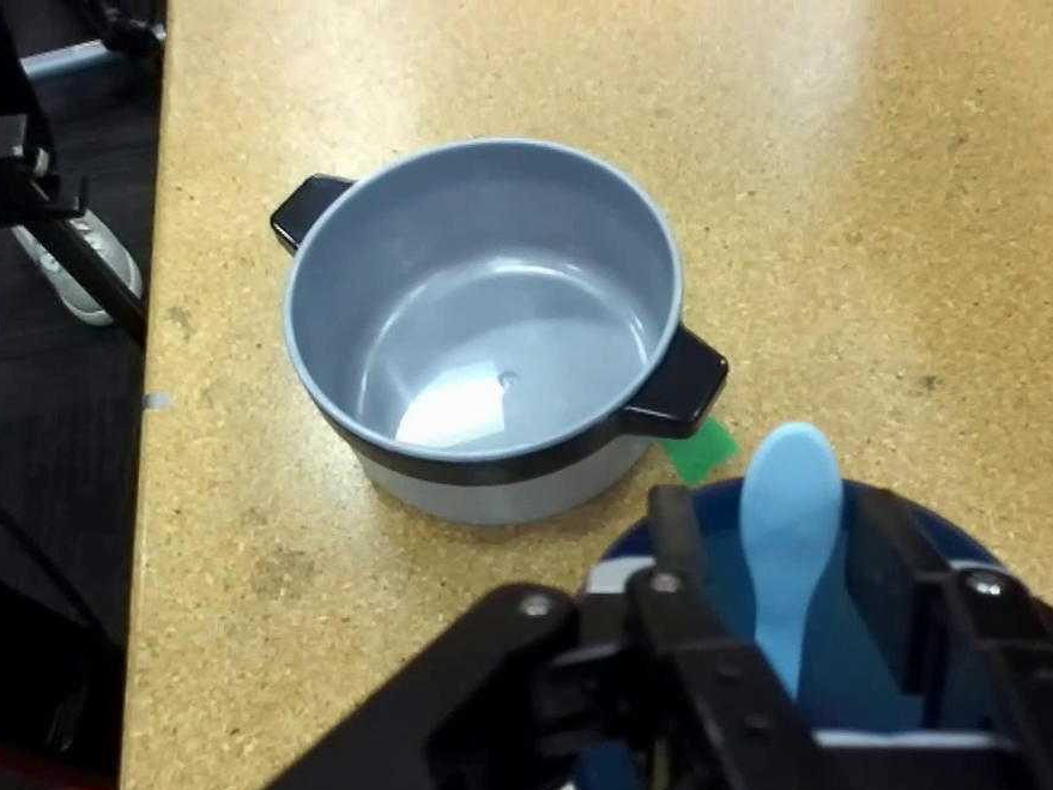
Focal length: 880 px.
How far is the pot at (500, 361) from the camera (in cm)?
29.8
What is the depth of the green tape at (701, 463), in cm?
32.1
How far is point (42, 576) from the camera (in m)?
1.023
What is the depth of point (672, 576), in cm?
12.7
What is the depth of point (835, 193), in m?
0.365
